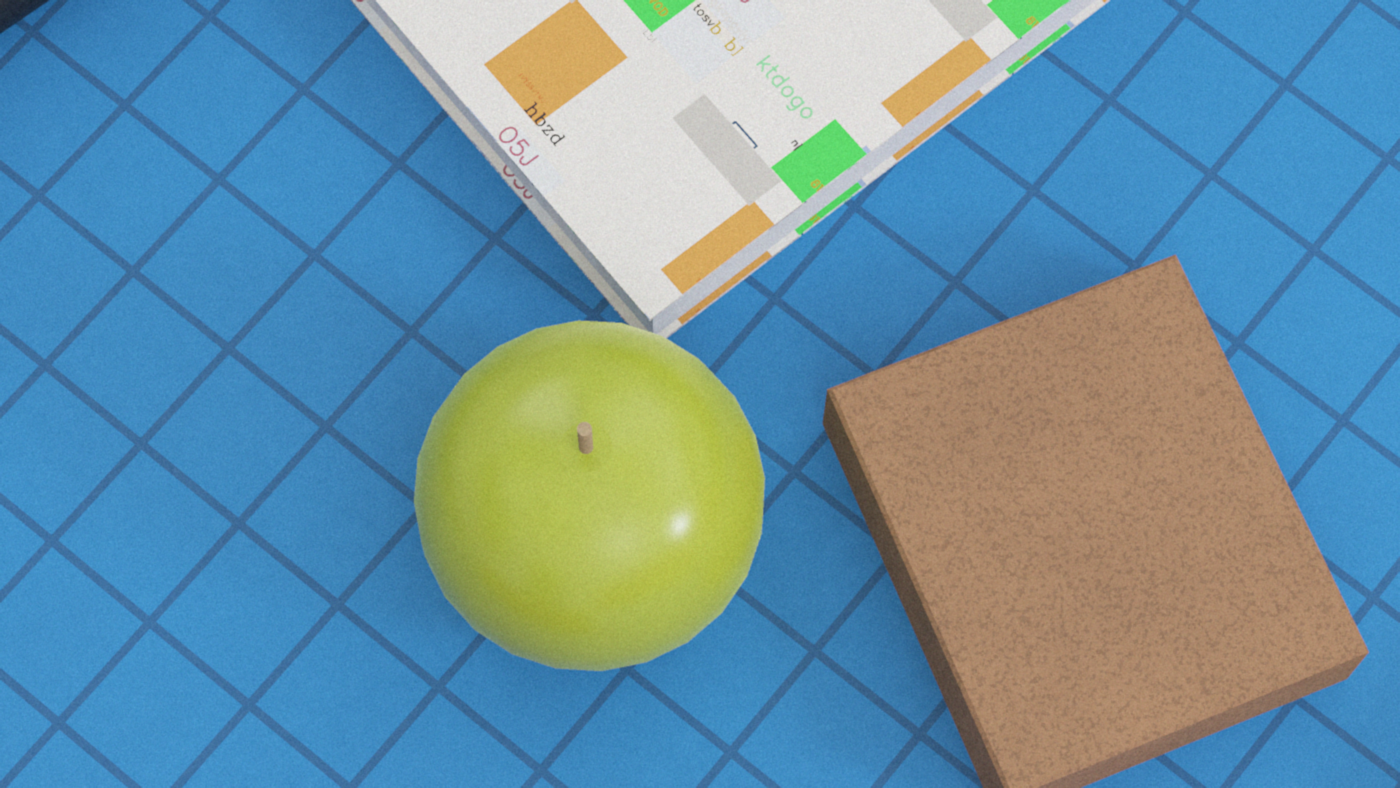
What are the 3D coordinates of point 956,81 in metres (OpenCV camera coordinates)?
(0.049, -0.060, 0.626)

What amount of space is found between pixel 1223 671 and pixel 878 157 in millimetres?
122

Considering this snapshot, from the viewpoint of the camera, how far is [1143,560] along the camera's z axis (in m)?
0.592

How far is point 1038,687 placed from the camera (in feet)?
1.916

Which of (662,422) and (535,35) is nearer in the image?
(662,422)

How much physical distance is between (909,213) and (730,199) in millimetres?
39

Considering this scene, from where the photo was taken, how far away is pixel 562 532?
1.831 ft

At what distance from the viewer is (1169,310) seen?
1.991 feet

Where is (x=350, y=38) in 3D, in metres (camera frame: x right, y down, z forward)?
(-0.069, -0.070, 0.647)

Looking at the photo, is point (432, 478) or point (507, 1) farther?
point (507, 1)

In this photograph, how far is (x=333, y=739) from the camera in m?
0.602

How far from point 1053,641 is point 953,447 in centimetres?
4.0

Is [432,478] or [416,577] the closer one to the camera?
[432,478]

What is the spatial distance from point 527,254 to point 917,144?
79mm

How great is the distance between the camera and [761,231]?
0.616m

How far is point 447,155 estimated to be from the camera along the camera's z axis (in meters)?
0.640

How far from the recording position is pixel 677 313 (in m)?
0.625
